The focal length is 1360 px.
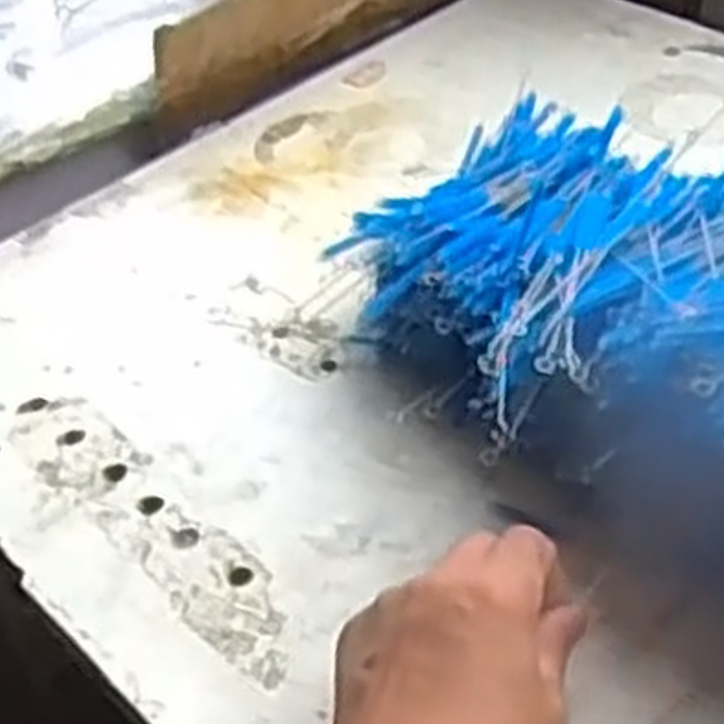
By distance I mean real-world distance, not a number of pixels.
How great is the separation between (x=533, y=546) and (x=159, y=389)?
11.17 inches

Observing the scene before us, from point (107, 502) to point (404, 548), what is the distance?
15.3cm

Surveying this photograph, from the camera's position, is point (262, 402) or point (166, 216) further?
point (166, 216)

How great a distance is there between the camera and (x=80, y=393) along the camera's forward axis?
0.753m

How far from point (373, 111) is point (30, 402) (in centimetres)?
33.9

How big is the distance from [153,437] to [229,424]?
0.040 metres

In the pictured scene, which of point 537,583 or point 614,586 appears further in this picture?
point 614,586

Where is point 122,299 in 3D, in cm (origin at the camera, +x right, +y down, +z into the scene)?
(-14.0, -3.7, 80.3)

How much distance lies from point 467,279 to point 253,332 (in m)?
0.158

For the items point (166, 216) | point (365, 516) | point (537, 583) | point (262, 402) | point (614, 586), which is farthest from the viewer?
point (166, 216)

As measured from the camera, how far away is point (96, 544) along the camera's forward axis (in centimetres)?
66.2

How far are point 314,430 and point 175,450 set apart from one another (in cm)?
7.2

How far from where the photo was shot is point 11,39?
41.24 inches

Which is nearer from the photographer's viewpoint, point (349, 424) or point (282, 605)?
point (282, 605)

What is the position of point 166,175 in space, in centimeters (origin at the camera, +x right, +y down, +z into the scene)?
(-13.1, -12.5, 91.9)

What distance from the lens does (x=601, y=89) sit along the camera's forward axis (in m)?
0.922

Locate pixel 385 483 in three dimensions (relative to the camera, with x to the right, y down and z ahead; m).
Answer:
(0.012, 0.060, 0.669)

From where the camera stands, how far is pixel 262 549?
0.646 meters

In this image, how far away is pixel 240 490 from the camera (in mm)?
678

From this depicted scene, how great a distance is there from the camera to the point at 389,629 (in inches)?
19.72

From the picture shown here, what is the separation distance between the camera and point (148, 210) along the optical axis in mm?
882

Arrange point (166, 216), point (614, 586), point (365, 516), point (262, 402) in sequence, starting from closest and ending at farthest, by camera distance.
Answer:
1. point (614, 586)
2. point (365, 516)
3. point (262, 402)
4. point (166, 216)

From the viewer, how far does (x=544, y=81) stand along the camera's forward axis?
0.944 meters
